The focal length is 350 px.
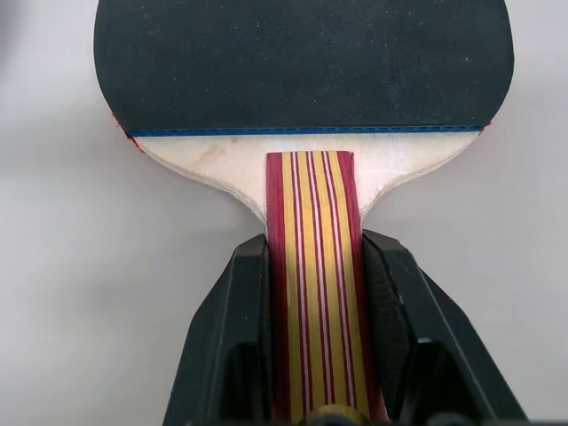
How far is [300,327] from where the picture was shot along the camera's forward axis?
3.06 inches

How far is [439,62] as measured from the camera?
4.48 inches

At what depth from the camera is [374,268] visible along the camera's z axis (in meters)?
0.08

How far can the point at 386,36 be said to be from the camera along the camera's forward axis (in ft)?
0.38

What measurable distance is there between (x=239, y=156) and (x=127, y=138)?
0.05 metres

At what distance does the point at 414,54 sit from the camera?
0.376 ft

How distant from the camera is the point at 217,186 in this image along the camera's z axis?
0.10 meters

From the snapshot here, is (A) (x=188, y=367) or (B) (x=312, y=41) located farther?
(B) (x=312, y=41)

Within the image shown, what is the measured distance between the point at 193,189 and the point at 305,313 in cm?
6.3

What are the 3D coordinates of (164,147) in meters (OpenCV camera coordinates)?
(-0.035, -0.019, 0.106)

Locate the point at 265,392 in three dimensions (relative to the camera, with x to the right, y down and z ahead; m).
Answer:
(-0.003, 0.033, 0.063)

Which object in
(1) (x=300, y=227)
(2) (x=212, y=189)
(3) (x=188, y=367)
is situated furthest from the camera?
(2) (x=212, y=189)

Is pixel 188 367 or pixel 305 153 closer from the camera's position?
pixel 188 367

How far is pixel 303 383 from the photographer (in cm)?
7.5

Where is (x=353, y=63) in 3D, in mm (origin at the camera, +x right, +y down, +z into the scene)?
(24, -48, 113)

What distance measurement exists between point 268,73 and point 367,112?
0.110 ft

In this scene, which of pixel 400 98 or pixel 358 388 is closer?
pixel 358 388

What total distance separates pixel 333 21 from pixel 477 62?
0.162 feet

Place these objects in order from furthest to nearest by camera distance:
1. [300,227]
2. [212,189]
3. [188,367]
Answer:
1. [212,189]
2. [300,227]
3. [188,367]

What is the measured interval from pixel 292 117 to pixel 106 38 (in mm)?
63

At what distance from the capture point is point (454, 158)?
0.13 metres

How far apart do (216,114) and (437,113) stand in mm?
69

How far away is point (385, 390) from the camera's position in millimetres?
68
